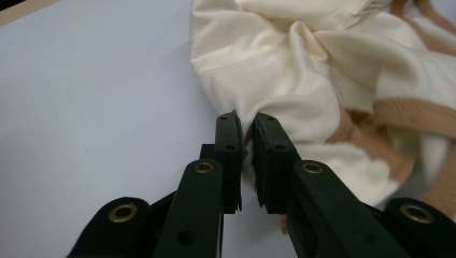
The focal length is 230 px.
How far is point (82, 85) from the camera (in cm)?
19.1
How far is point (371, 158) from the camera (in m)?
0.104
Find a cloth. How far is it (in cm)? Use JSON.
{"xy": [339, 66], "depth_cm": 14.7}
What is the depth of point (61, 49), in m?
0.221
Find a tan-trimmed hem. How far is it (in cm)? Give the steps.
Position in the image: (415, 114)
Edges: (413, 128), (418, 99)
Size in pixels = sqrt((418 - 413)^2 + (128 - 99)^2) = 29 px
Real size ≈ 1.3 cm
Distance from the camera = focal length * real size / size in pixels = 230 * 1.3 / 29 = 10.3 cm
